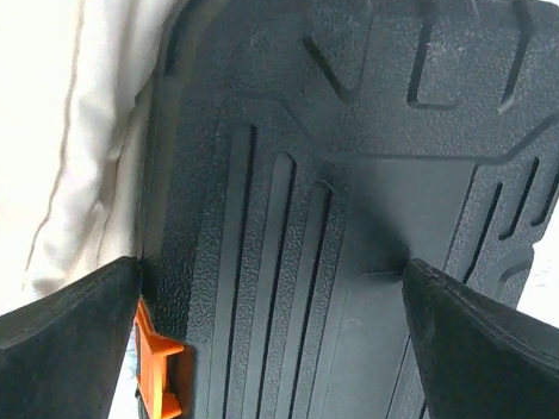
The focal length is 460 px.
Prompt: Find the depth of the lid at (x=273, y=274). (Unit: inches)
Response: ~5.2 in

Prompt: I want the one farther from the camera, the surface at (x=41, y=50) or the surface at (x=522, y=250).
Response: the surface at (x=522, y=250)

Prompt: quick check: the surface at (x=285, y=122) or the surface at (x=29, y=235) closer to cam?
Response: the surface at (x=285, y=122)

Prompt: Give the depth of the surface at (x=53, y=105) relative to the camera. (Unit: inches)
Response: ~5.1 in

Prompt: Guess how far the surface at (x=187, y=139) is from the lens. (Unit: inches)
Response: ~4.4 in

Prompt: In the actual world, the lid at (x=273, y=274) is how far from the surface at (x=285, y=122)? (Unit: inches)
Response: ~1.7 in

Prompt: What's the 3D distance the surface at (x=280, y=326) to the surface at (x=53, y=105)? (Unit: inches)
Response: ~3.6 in

Prompt: How far does the camera sit from the surface at (x=280, y=326)? (Unit: inches)
Response: ~5.5 in

